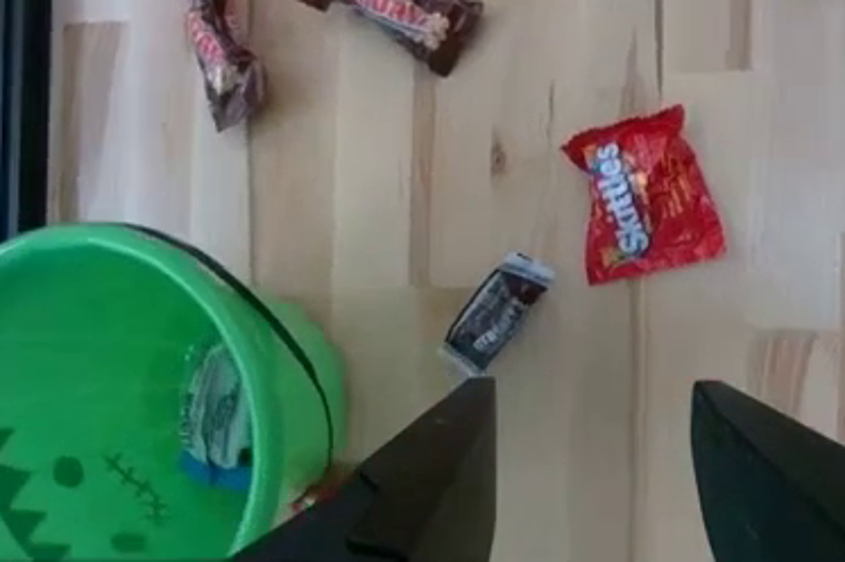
Would the left arm have the shorter reach to the green bucket at [66, 329], if arms stood at the photo's left and right edges?
yes
To grab the red packet at [655, 230], should the gripper move toward the right or left side of the image?
right
After a vertical cut through the gripper's center, which piece, right or left, should I keep to get rid of the red packet at [655, 230]?
left
To push the green bucket at [66, 329] off the nearer of the photo's left and right edges, which side of it do I poke, left or right?
right
